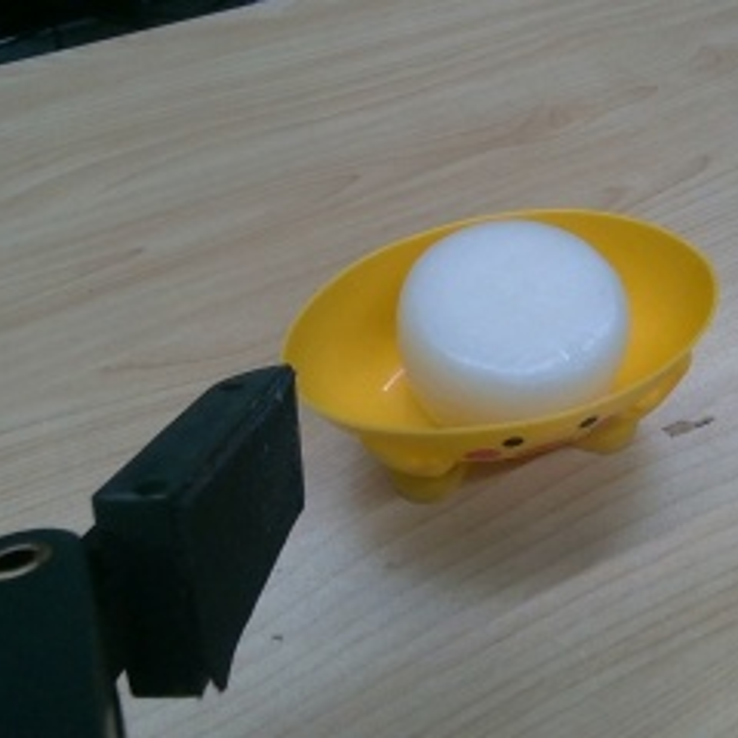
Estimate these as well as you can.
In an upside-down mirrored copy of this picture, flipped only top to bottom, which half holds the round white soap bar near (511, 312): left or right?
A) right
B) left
A
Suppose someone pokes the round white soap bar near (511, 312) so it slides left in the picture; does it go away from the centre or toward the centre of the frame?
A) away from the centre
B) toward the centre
B
